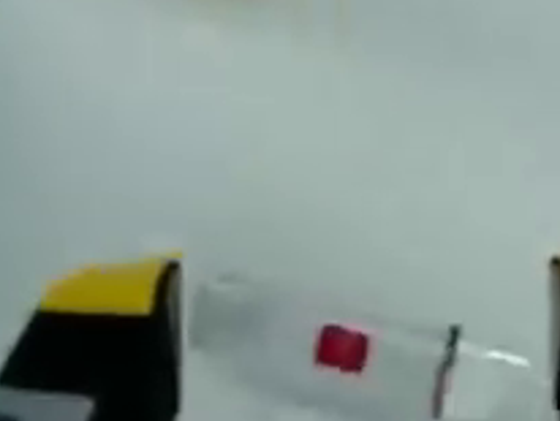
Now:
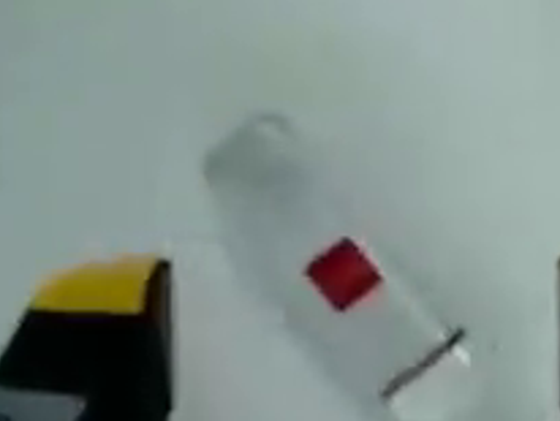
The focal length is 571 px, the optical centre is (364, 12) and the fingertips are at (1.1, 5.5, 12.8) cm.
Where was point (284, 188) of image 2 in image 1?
[258, 321]
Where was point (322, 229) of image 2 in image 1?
[306, 331]
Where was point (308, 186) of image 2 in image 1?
[277, 310]
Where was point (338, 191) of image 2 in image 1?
[301, 299]
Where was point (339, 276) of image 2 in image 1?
[338, 351]
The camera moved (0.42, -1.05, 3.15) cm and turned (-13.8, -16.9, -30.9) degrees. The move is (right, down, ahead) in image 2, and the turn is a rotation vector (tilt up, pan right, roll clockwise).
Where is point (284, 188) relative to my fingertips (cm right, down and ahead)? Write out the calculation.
Match in image 1: (258, 321)
Lens distortion: too large to triangulate
Depth by eye ≈ 17.6 cm
Right of the camera ≈ -2.6 cm
Down from the camera ≈ 5.7 cm
From the fingertips = (right, down, depth) − fingertips = (-2.6, 5.7, 17.6) − (1.1, 5.5, 12.8) = (-3.7, 0.2, 4.8) cm
Would the fingertips close on that exact spot? no
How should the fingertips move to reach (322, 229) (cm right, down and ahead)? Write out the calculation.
Match in image 1: (306, 331)
Lens distortion: too large to triangulate
Depth by eye ≈ 16.7 cm
Right of the camera ≈ -1.3 cm
Down from the camera ≈ 6.7 cm
From the fingertips = (right, down, depth) − fingertips = (-1.3, 6.7, 16.7) − (1.1, 5.5, 12.8) = (-2.4, 1.2, 3.9) cm
Would the fingertips close on that exact spot? no
